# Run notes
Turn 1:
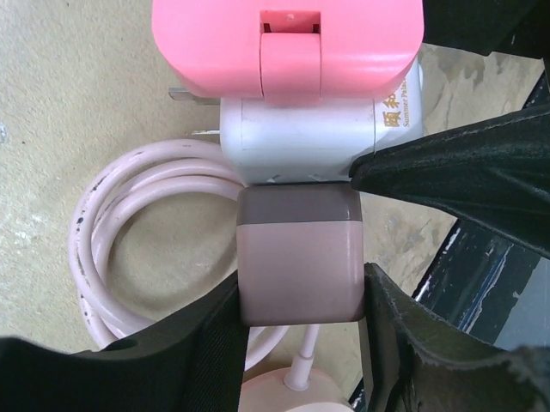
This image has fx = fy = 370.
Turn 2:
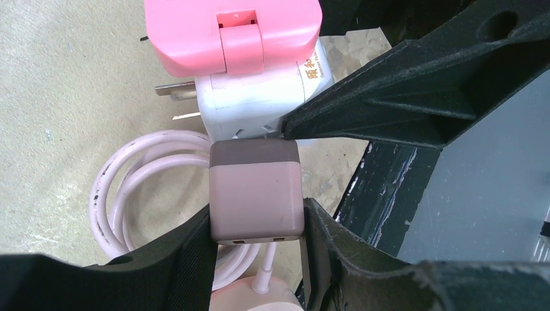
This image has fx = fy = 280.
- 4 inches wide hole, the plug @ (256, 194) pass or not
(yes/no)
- yes
